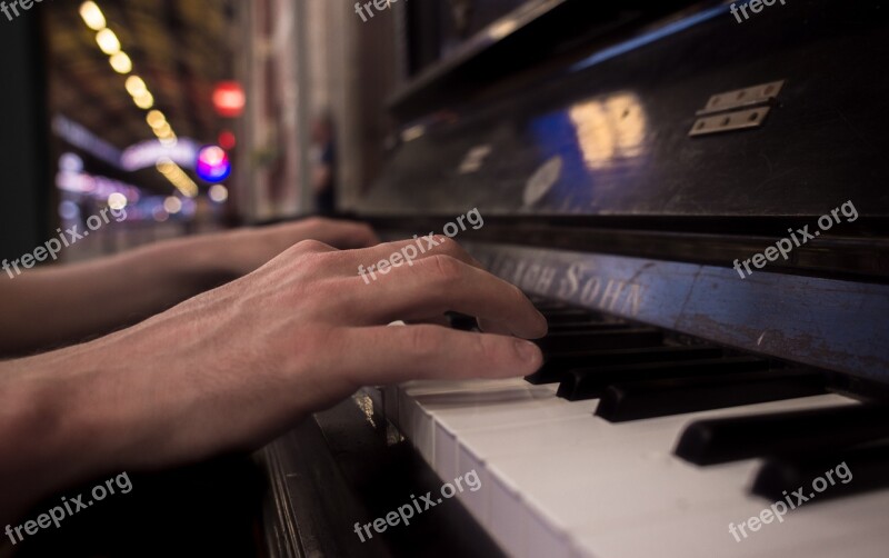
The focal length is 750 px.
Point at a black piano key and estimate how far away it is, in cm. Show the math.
Position in the image: (705, 392)
Edge pixels: (598, 406), (825, 379)
Apparent size = √((825 − 598)² + (406 − 379)²) = 229 px
Actual size ≈ 8.7 cm
Depth = focal length × actual size / apparent size = 750 × 8.7 / 229 = 28.5 cm
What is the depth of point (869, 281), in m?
0.297
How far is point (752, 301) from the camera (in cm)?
34.2
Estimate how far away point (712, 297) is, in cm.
36.3
